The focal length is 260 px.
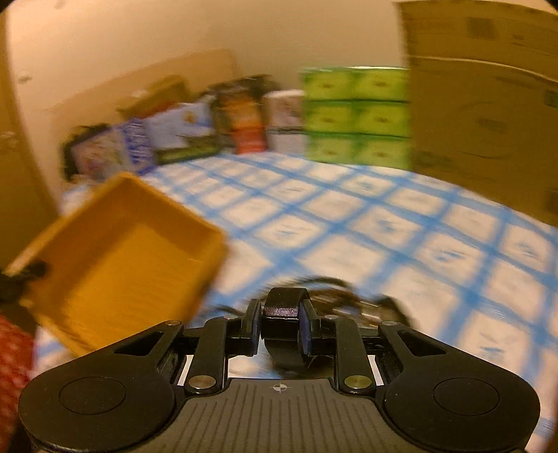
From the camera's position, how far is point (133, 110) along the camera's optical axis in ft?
4.142

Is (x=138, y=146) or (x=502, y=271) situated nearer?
(x=502, y=271)

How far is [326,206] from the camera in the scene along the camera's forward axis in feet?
1.600

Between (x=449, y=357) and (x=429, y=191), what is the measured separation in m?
0.498

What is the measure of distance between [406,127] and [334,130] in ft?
0.591

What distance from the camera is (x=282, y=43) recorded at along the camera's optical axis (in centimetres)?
131.3

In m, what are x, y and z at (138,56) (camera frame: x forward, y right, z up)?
(1.297, -0.918, 1.139)

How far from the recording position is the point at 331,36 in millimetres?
1079

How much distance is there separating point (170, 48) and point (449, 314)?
1993mm

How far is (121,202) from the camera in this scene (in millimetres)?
368

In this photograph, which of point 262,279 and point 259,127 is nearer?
point 262,279

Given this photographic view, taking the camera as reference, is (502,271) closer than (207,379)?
No

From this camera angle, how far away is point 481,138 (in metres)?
0.375

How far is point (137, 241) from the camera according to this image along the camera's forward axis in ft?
1.225

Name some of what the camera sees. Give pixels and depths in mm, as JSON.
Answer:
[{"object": "black watch strap", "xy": [285, 317], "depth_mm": 111}]

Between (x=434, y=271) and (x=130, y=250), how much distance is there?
439mm

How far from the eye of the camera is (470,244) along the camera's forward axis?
32.8 cm

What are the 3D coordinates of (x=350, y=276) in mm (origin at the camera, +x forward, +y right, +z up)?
(332, 93, -64)
